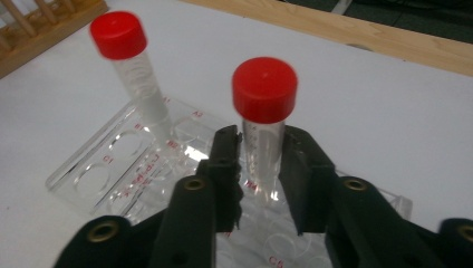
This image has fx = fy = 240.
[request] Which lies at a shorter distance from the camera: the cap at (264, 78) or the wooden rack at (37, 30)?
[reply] cap
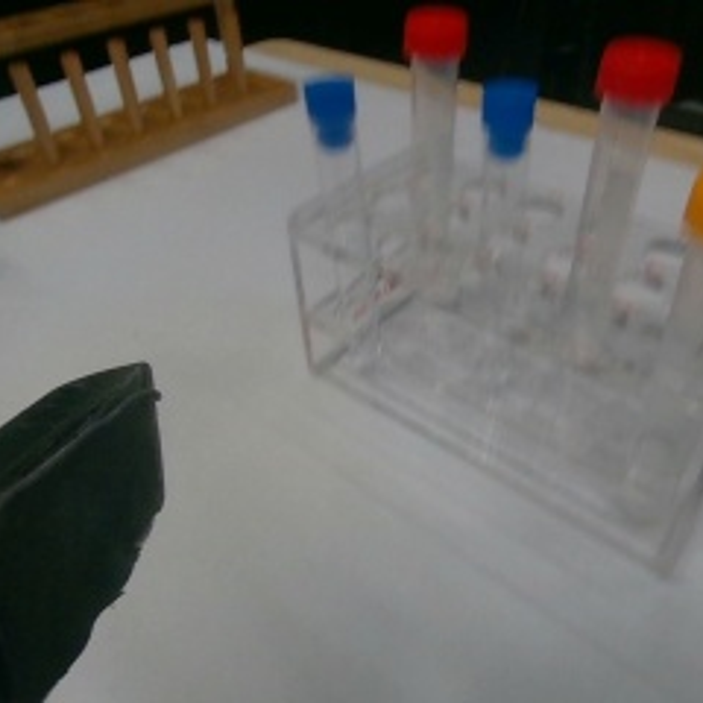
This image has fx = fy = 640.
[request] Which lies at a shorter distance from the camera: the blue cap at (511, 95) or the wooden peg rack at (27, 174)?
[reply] blue cap
